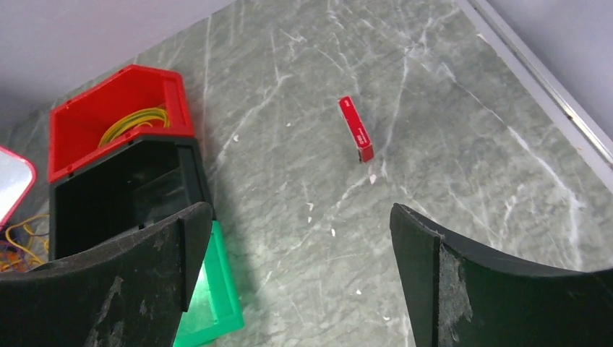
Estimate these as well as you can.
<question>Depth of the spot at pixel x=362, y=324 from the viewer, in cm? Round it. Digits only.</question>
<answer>31</answer>
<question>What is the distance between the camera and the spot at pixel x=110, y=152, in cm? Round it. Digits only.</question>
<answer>38</answer>
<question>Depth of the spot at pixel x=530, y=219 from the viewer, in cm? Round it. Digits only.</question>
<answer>30</answer>
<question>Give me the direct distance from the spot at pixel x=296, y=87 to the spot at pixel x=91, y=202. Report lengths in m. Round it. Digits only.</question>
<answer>0.32</answer>
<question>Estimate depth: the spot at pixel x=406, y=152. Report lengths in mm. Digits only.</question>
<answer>358</answer>
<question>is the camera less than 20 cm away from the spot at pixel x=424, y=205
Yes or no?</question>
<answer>no</answer>
